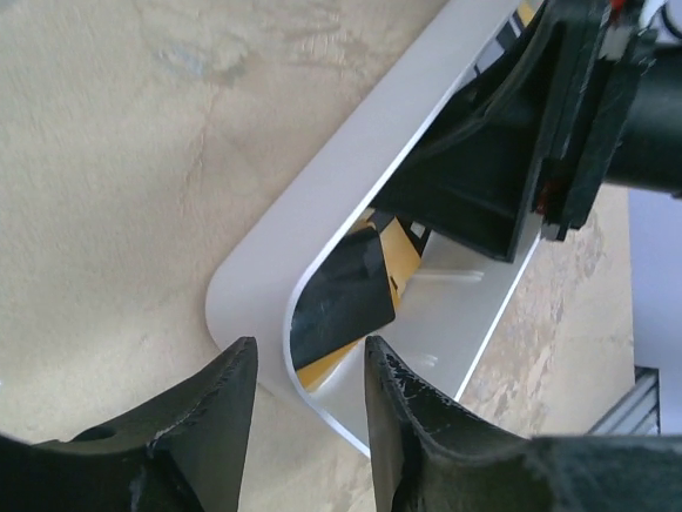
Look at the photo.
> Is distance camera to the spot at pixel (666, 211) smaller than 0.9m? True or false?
True
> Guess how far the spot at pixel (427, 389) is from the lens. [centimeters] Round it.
10cm
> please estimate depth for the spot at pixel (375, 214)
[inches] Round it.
10in
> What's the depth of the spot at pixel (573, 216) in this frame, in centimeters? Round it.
19cm
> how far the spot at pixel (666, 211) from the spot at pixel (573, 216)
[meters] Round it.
0.43m
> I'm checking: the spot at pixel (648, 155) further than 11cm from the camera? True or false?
True
